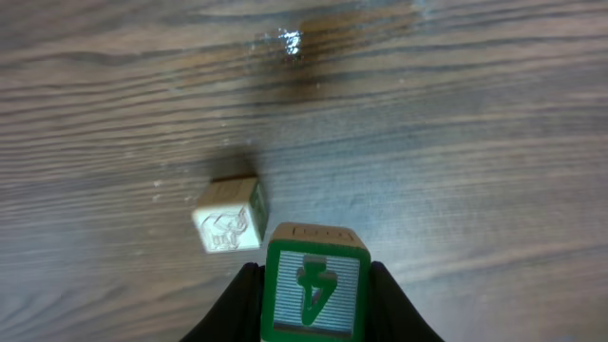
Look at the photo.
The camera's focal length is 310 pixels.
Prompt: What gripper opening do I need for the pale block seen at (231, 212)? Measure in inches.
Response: About 1.6 inches.

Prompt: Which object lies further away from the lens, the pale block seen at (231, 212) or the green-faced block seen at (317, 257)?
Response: The pale block.

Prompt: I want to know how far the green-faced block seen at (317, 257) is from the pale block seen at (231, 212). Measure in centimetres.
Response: About 8.7 centimetres.

